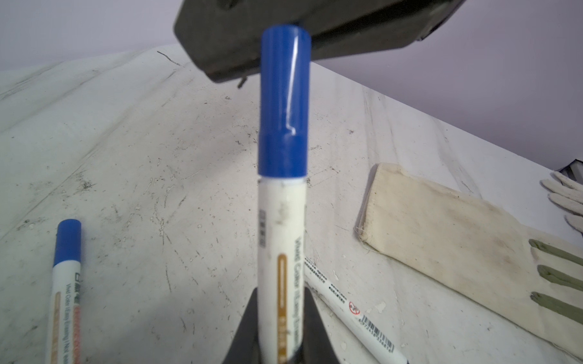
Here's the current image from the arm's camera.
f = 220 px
Operator: In this picture, how far from the camera is the surface at (482, 191) in centimetres?
Robot: 30.2 centimetres.
Operator: What distance is there between the surface at (73, 351) and the surface at (112, 202) in centimetres?
Robot: 10.6 centimetres.
Operator: Give me the depth of the surface at (155, 286). Answer in centimetres.
Robot: 15.4 centimetres.
Operator: Estimate how far from the lens the surface at (73, 351) is. Answer in centimetres.
Robot: 11.9 centimetres.
Operator: what is distance of the surface at (493, 172) to the camera
Answer in centimetres.
Robot: 34.0 centimetres.
Operator: What is the distance between the camera and the surface at (24, 248) in centimetres?
Robot: 15.3 centimetres.
Operator: please estimate depth for the surface at (112, 202)
Answer in centimetres.
Robot: 18.8 centimetres.
Operator: The surface at (329, 312) is less than 7.1 centimetres from camera, true?
Robot: No.
